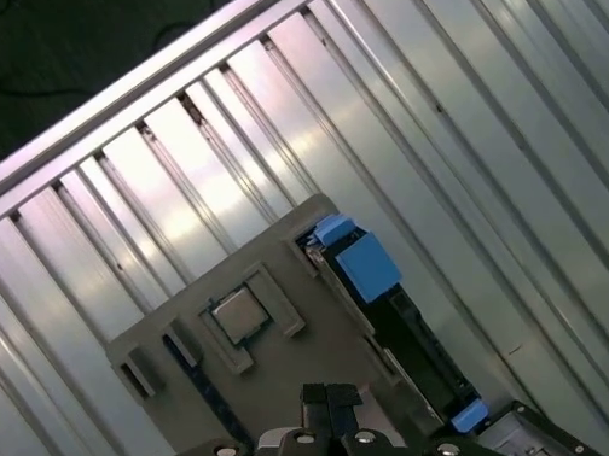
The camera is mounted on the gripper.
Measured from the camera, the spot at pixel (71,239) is 36.7 cm away.
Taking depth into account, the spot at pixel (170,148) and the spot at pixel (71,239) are 10.4 cm apart.
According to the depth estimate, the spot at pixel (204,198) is 37.3 cm from the camera.
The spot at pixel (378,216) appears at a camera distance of 38.0 cm.
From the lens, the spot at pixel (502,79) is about 38.8 cm away.
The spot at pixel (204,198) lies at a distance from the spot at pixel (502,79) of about 25.8 cm.
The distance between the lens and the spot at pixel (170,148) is 37.3 cm.
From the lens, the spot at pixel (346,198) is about 37.9 cm away.
